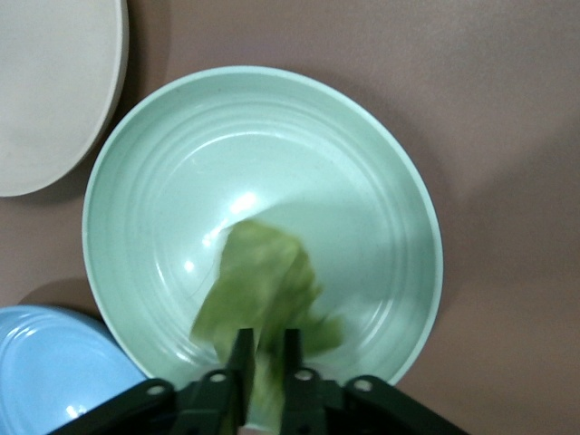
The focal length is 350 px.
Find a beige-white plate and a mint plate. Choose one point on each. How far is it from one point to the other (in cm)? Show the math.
Beige-white plate: at (51, 91), depth ~ 20.5 cm
Mint plate: at (145, 154), depth ~ 18.8 cm
Gap in the image plane ~ 7.5 cm
Depth gap = 20.5 - 18.8 = 1.7 cm
Total distance = sqrt(gap in the image plane**2 + depth gap**2) = sqrt(7.5**2 + 1.7**2) = 7.7 cm
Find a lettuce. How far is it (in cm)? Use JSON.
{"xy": [263, 285], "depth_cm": 17.8}
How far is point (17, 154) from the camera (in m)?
0.218
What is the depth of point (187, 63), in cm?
19.0
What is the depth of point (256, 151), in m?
0.179
